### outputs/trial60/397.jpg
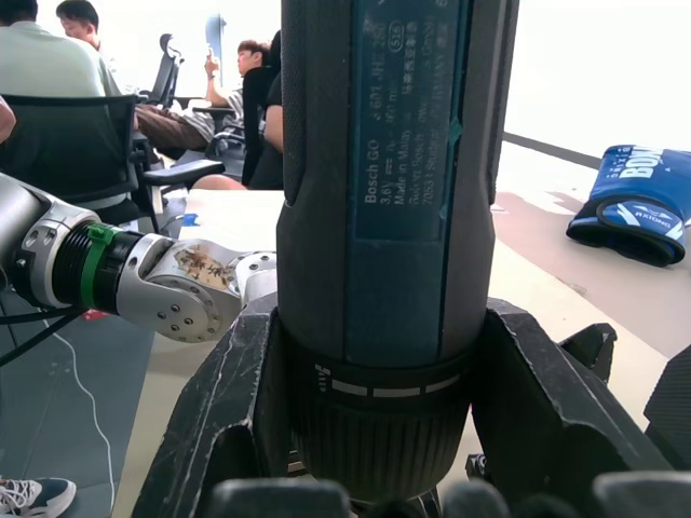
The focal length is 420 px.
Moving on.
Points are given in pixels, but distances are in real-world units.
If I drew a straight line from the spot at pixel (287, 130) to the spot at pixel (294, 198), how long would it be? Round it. Estimated: 1 cm.
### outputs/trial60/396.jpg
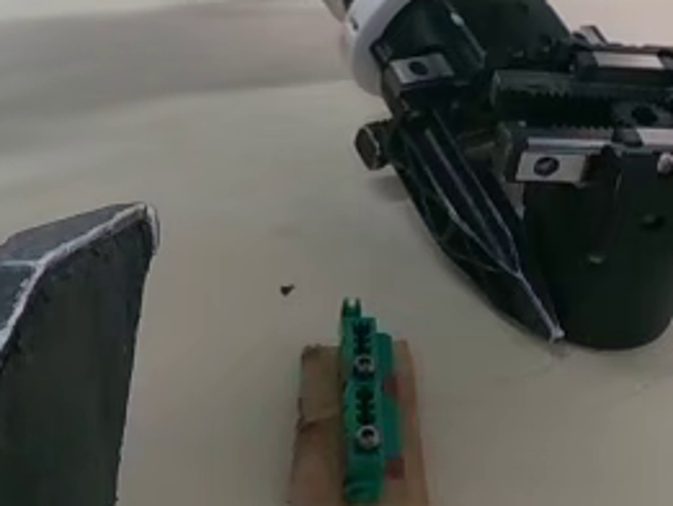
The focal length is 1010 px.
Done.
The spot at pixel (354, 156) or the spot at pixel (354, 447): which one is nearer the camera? The spot at pixel (354, 447) is in front.
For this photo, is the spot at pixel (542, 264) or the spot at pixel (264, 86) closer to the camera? That would be the spot at pixel (542, 264).
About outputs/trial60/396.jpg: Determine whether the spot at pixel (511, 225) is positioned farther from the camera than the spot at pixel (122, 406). yes
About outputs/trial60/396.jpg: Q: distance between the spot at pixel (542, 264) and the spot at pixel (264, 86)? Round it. About 14 cm.
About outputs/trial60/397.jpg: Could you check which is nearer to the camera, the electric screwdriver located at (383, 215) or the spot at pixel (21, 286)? The electric screwdriver located at (383, 215) is nearer the lens.
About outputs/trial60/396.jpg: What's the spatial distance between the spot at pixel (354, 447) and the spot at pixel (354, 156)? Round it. Around 13 cm.
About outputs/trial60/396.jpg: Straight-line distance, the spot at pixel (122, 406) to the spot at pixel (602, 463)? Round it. It's about 17 cm.
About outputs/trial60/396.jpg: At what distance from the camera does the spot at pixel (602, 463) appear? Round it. Approximately 24 cm.
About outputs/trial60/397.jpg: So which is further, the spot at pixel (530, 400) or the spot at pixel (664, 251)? Probably the spot at pixel (664, 251).
